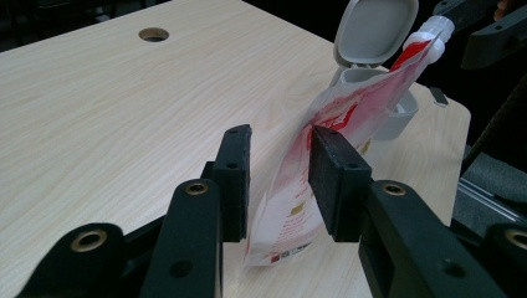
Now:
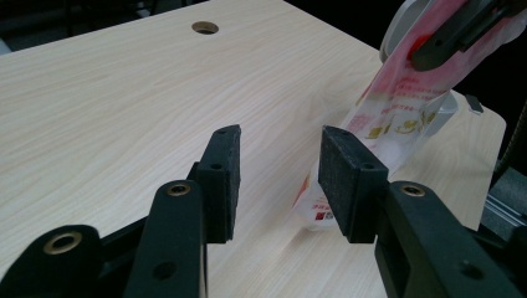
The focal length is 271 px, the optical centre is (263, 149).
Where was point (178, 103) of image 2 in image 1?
[120, 122]
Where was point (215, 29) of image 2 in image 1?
[165, 35]
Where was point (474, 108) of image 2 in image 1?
[438, 101]
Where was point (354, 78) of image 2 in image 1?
[316, 78]
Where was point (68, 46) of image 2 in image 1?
out of view
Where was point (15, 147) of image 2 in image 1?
out of view
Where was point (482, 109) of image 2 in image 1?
[447, 101]
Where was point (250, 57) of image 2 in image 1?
[203, 64]
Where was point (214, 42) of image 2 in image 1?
[163, 50]
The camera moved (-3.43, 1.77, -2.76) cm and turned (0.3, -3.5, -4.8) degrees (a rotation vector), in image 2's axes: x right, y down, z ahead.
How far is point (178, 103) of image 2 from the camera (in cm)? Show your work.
In image 1: (120, 122)
Lens distortion: small
With the camera's turn undone = (120, 122) rotated by (-0.3, 3.5, 4.8) degrees = (143, 113)
Parallax in x = 143 - 178 = -35 px
Pixels from centre = 143 - 263 = -120 px
Depth = (focal length · move right - pixels from centre · move ahead) / parallax = (271 · (-3.43) - (-120) · (-2.76)) / (-35) = (-929.53 - 331.2) / (-35) = -1260.73 / (-35) = 36.0 cm
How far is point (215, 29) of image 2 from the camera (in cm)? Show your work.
In image 1: (165, 35)
Lens distortion: small
With the camera's turn undone = (165, 35) rotated by (-0.3, 3.5, 4.8) degrees = (193, 32)
Parallax in x = 193 - 215 = -22 px
Pixels from centre = 193 - 263 = -70 px
Depth = (focal length · move right - pixels from centre · move ahead) / parallax = (271 · (-3.43) - (-70) · (-2.76)) / (-22) = (-929.53 - 193.2) / (-22) = -1122.73 / (-22) = 51.0 cm
